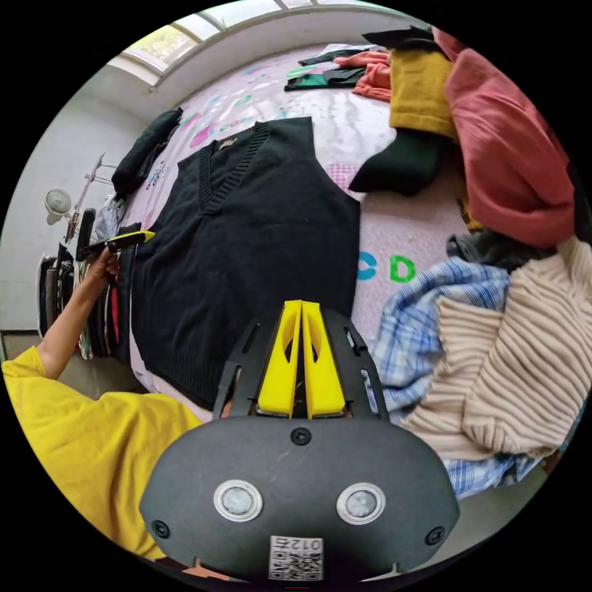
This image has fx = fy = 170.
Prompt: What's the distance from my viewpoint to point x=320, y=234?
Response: The photo places point x=320, y=234 at a depth of 20.9 centimeters.

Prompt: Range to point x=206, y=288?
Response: From the viewpoint of this photo, point x=206, y=288 is 26.4 centimeters away.

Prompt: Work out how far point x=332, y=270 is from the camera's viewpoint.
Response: The scene depth at point x=332, y=270 is 20.2 centimeters.

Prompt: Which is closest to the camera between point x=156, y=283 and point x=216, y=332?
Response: Comparing how far point x=156, y=283 and point x=216, y=332 are from the camera, the nearer is point x=216, y=332.

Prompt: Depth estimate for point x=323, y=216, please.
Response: Point x=323, y=216 sits 20.9 centimeters from the camera.

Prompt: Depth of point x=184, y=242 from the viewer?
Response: In this image, the depth of point x=184, y=242 is roughly 28.7 centimeters.

